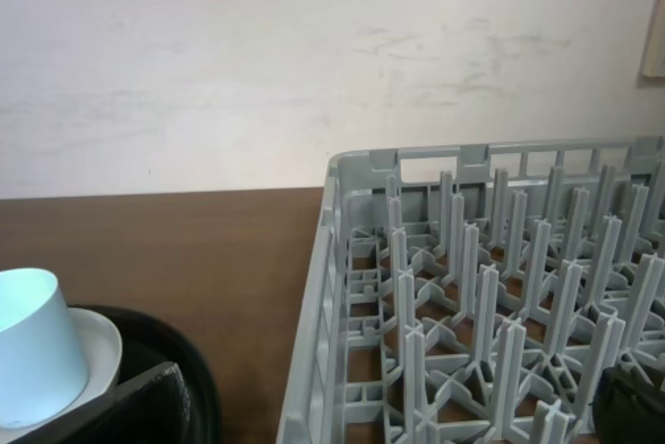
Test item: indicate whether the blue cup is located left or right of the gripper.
left
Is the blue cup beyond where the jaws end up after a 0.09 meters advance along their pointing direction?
yep
